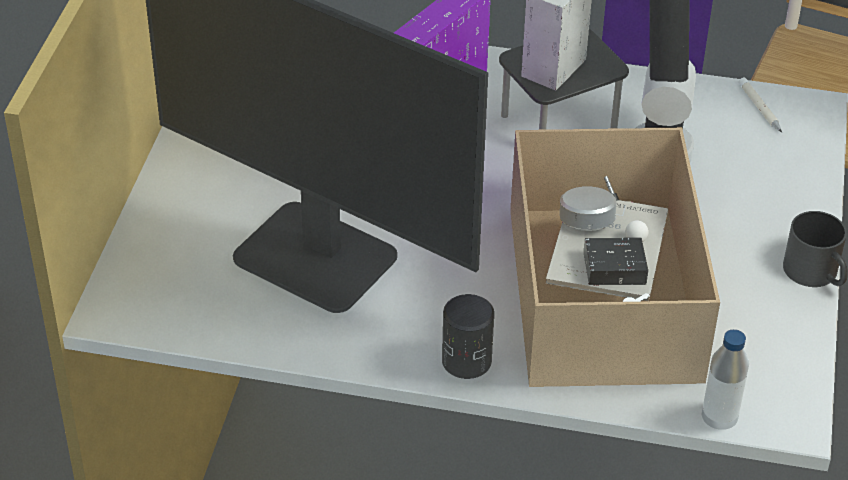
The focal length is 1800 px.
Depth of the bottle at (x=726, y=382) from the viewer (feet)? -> 8.2
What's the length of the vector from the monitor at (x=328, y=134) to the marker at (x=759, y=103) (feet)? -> 2.8
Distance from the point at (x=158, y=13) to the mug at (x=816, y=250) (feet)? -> 3.5
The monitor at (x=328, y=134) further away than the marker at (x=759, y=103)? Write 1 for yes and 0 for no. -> 0
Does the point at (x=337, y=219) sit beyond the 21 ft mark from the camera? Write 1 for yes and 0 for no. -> 0
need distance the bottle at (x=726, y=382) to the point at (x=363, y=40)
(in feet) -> 2.3
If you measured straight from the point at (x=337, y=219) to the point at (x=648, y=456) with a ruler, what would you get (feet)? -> 4.1
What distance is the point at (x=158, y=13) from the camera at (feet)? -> 8.8
